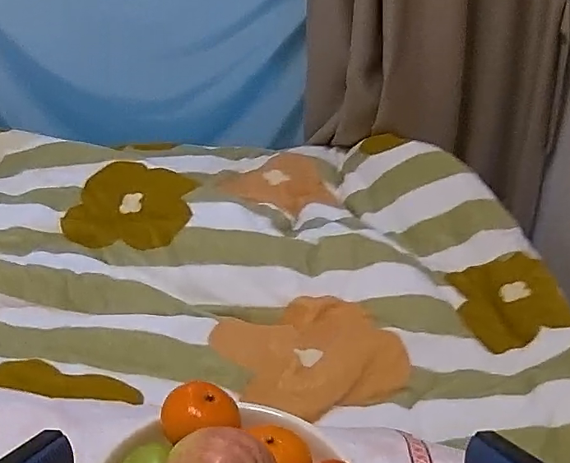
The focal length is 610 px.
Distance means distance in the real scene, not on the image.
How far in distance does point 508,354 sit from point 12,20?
144.6 centimetres

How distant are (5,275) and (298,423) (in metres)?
0.68

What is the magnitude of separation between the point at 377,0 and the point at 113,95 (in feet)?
2.49

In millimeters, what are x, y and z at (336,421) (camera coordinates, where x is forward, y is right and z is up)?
(756, 67, -241)

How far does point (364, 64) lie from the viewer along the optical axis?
50.17 inches

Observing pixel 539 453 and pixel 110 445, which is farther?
pixel 539 453

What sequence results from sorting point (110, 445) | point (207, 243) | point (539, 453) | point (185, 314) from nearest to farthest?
1. point (110, 445)
2. point (539, 453)
3. point (185, 314)
4. point (207, 243)

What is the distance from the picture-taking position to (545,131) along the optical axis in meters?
1.42

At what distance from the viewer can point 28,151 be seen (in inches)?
50.08

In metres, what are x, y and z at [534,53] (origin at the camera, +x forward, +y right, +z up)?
(1.350, 0.595, 0.438)

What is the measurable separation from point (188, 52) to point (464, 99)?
0.71 metres

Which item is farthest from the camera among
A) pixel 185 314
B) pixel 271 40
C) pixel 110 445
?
pixel 271 40

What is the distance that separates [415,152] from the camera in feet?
4.08

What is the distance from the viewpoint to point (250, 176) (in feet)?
4.18

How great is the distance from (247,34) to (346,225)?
27.31 inches

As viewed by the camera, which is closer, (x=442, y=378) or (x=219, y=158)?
(x=442, y=378)

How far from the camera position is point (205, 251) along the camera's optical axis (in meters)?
0.99

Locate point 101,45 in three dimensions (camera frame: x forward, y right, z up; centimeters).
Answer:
(152.8, -47.8, 50.0)

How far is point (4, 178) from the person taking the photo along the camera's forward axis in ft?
4.02

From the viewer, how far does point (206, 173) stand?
127.0cm

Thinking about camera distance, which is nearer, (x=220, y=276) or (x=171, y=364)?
(x=171, y=364)

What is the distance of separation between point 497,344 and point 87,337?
604 millimetres

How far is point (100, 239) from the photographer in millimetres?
1048
